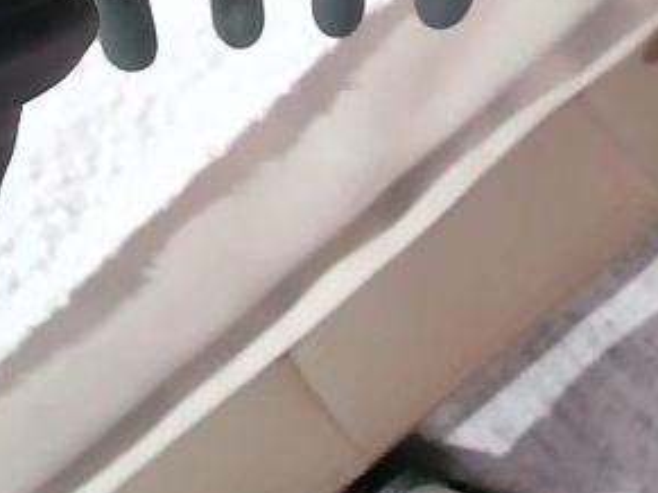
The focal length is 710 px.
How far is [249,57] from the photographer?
0.770ft

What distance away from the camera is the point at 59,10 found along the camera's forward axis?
0.194 feet

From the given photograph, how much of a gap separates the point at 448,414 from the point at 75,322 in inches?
13.95

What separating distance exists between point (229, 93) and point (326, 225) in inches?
3.56

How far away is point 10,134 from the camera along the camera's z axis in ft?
0.201

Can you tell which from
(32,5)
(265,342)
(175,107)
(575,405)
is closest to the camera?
(32,5)

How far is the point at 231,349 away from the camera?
0.339m

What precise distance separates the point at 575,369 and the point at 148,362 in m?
0.340

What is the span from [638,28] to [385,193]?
14.9cm

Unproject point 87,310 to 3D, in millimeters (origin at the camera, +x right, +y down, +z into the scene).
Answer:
(-87, 23, 254)

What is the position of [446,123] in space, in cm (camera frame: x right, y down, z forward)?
(5.0, -5.3, 30.8)

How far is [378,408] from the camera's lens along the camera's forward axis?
1.168 feet

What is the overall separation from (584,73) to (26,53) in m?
0.335

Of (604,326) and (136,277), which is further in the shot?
(604,326)

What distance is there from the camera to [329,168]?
0.281 meters

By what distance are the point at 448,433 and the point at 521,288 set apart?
22.4 cm

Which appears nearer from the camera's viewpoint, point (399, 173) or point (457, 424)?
point (399, 173)

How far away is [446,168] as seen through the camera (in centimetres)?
34.1

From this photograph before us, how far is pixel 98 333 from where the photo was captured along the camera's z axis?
0.873ft

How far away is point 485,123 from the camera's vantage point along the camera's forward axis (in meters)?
0.331

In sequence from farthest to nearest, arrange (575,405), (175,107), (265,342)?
1. (575,405)
2. (265,342)
3. (175,107)

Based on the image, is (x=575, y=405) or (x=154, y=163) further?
(x=575, y=405)

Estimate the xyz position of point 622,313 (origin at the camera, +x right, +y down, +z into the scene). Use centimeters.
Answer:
(20.4, 4.4, 53.1)
